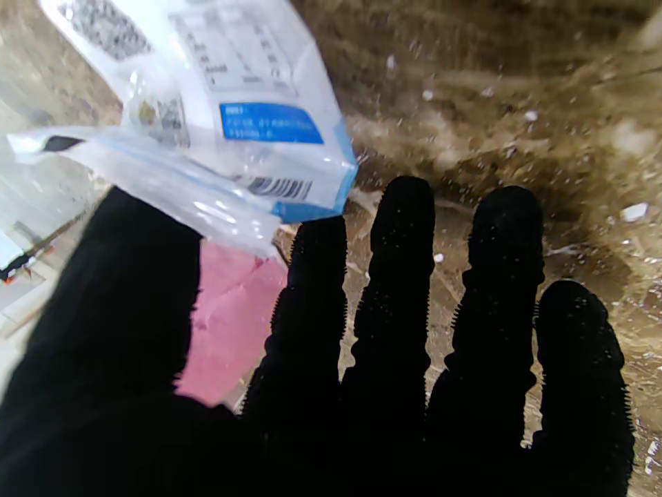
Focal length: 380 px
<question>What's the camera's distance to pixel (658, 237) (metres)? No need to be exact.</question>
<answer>0.09 metres, roughly.</answer>
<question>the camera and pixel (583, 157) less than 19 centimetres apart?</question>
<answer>Yes.</answer>
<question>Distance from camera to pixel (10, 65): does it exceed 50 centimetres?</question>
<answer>No.</answer>
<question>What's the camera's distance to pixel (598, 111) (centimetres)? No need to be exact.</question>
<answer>I'd say 8 centimetres.</answer>
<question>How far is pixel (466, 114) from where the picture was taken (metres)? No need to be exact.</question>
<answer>0.10 metres, roughly.</answer>
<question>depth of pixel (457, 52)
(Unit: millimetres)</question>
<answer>Pixel (457, 52) sits about 87 millimetres away.</answer>
